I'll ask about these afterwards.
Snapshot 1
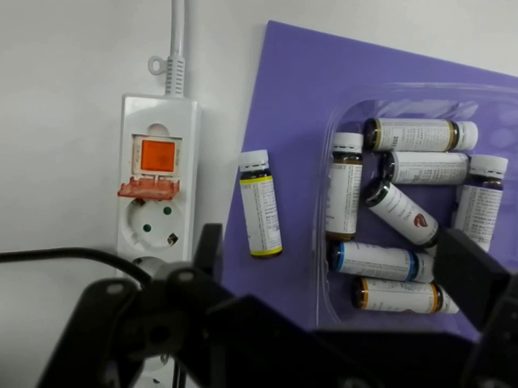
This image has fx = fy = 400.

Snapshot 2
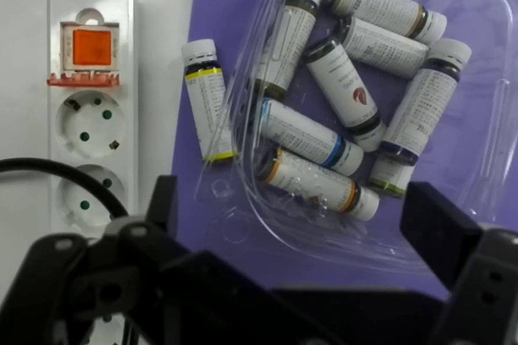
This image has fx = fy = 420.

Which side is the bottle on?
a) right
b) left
a) right
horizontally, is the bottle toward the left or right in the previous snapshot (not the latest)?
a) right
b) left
a) right
